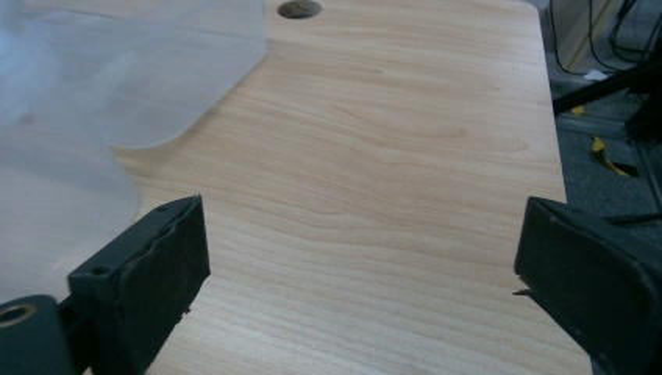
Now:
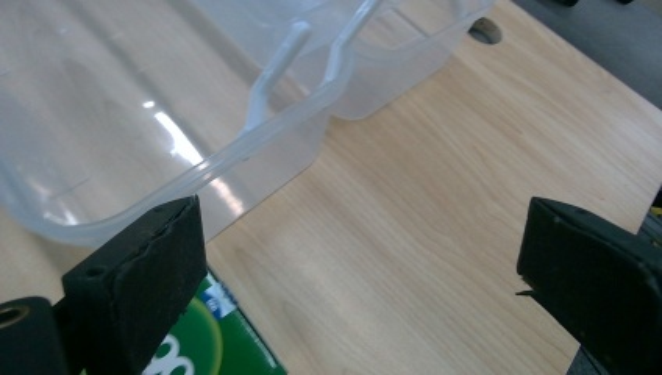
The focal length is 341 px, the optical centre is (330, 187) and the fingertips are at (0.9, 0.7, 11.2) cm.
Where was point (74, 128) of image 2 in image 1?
out of view
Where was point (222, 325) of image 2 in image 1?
out of view
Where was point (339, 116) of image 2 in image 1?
[136, 146]
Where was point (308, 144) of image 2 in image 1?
[118, 196]
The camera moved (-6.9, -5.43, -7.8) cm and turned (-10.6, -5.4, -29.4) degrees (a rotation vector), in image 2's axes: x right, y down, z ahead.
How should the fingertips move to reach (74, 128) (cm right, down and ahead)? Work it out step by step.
In image 1: out of view, so can't triangulate
Estimated depth: about 26.7 cm
Right of the camera: about -20.3 cm
Down from the camera: about -4.6 cm
From the fingertips = (right, down, depth) - fingertips = (-20.3, -4.6, 26.7) - (0.9, 0.7, 11.2) = (-21.2, -5.3, 15.5) cm
Between the fingers? no
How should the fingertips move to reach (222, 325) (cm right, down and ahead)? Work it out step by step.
In image 1: out of view, so can't triangulate
Estimated depth: about 15.1 cm
Right of the camera = (x - centre x) * depth / focal length = (222 - 330) * 15.1 / 341 = -4.8 cm
Down from the camera = (y - centre y) * depth / focal length = (325 - 187) * 15.1 / 341 = 6.1 cm
From the fingertips = (right, down, depth) - fingertips = (-4.8, 6.1, 15.1) - (0.9, 0.7, 11.2) = (-5.7, 5.4, 3.9) cm
Between the fingers? no
